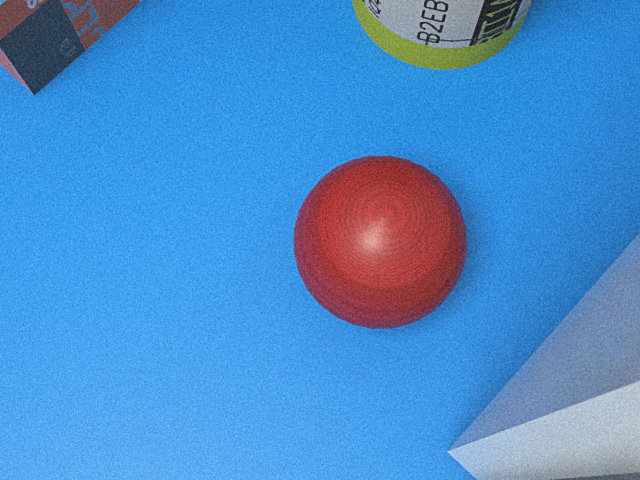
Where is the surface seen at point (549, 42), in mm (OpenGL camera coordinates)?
(80, 69, -297)

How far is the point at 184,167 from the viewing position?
283 mm

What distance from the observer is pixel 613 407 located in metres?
0.115

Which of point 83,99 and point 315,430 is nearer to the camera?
point 315,430

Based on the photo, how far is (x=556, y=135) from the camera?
286mm

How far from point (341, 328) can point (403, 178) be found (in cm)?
6.0

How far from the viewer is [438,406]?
26.0 cm

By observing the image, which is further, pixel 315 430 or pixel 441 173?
pixel 441 173

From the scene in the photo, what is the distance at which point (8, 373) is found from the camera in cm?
26.3

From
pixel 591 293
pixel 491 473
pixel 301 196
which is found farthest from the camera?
pixel 301 196

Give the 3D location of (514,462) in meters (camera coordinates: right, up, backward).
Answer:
(0.044, -0.050, -0.192)

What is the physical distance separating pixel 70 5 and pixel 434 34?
0.382ft

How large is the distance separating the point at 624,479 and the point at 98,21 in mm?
227

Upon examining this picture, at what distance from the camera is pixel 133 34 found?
29.7 cm

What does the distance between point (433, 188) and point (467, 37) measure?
2.63 inches

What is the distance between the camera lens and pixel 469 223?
0.909ft

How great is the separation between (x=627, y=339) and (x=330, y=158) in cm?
16.3

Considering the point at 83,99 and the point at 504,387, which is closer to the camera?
the point at 504,387

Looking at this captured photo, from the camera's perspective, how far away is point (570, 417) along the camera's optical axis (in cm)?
13.4

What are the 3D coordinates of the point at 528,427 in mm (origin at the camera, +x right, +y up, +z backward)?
(39, -35, -158)

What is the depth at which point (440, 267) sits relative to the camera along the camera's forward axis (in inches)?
9.04

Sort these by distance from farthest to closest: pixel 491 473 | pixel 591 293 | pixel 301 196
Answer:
pixel 301 196
pixel 591 293
pixel 491 473

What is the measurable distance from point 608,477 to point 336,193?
0.110 m
